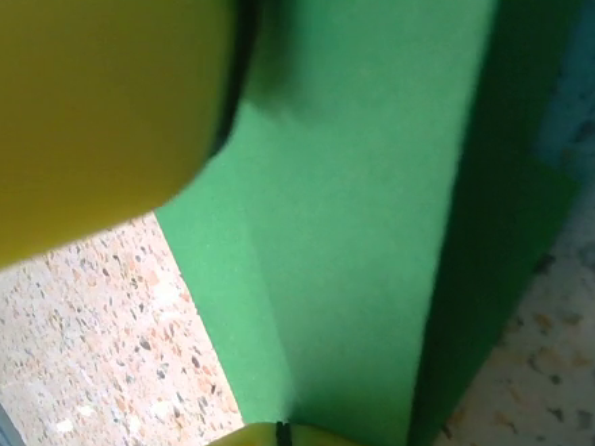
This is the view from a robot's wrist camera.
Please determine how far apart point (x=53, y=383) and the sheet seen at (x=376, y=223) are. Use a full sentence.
The distance from point (x=53, y=383) to the sheet seen at (x=376, y=223) is 6.5 inches.

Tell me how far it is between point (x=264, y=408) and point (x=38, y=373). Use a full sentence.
The 3D distance between point (x=264, y=408) and point (x=38, y=373) comes to 5.4 inches.

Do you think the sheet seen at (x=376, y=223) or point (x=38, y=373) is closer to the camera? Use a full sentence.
For the sheet seen at (x=376, y=223) versus point (x=38, y=373), closer to the camera is the sheet seen at (x=376, y=223).

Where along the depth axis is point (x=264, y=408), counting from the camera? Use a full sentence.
The scene depth at point (x=264, y=408) is 3.6 inches.

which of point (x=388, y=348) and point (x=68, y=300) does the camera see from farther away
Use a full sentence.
Of point (x=388, y=348) and point (x=68, y=300), the camera is farther from point (x=68, y=300).

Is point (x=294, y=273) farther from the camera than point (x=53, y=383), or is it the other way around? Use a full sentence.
Between point (x=294, y=273) and point (x=53, y=383), the one lying at greater depth is point (x=53, y=383).

